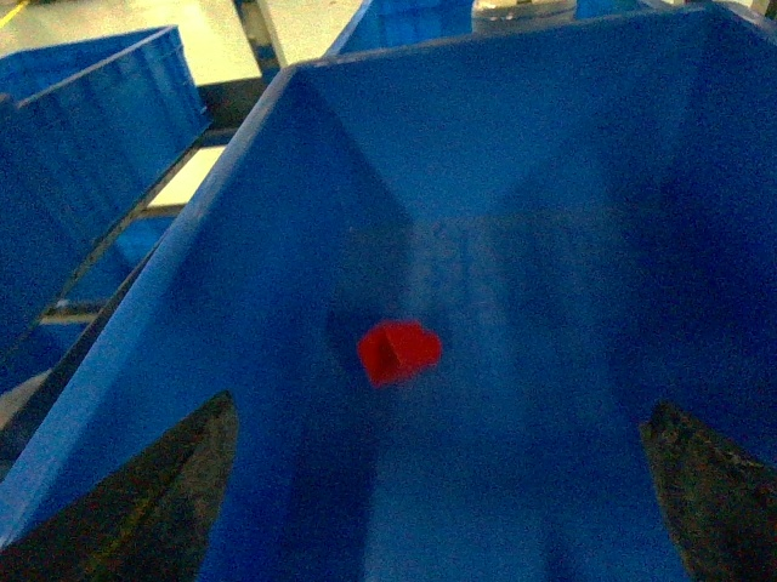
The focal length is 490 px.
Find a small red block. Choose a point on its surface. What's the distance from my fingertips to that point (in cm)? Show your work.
Where the fingertips would meet: at (440, 410), depth ≈ 10.1 cm
Small red block: at (400, 349), depth ≈ 36.6 cm
Forward = object depth − fingertip depth = 36.6 − 10.1 = 26.5 cm
Right of the fingertips ≈ -0.7 cm
Down from the fingertips ≈ 1.4 cm
Straight-line distance = √(forward² + right² + down²) = √(26.5² + (-0.7)² + 1.4²) = 26.5 cm
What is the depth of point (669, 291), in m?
0.39
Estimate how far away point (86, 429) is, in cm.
15.7
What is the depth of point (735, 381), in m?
0.33
